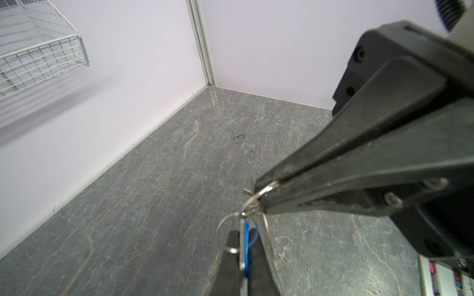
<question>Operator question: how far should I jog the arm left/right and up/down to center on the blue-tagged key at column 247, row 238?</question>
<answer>right by 0.4 centimeters, up by 1.5 centimeters</answer>
